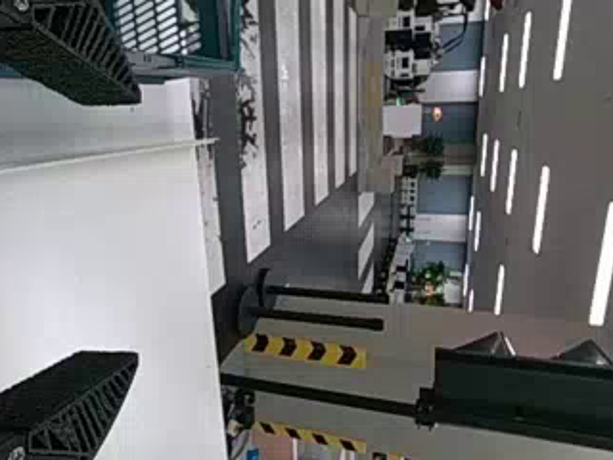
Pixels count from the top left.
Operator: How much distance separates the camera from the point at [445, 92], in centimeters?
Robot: approx. 1421.3 cm
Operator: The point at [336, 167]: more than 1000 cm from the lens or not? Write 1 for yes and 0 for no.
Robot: 0
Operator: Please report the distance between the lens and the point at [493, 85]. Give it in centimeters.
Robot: approx. 1108.2 cm
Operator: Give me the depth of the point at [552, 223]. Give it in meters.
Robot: approx. 5.462 m
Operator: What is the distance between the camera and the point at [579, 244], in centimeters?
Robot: approx. 447.6 cm
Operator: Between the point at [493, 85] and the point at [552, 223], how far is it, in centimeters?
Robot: approx. 698.9 cm
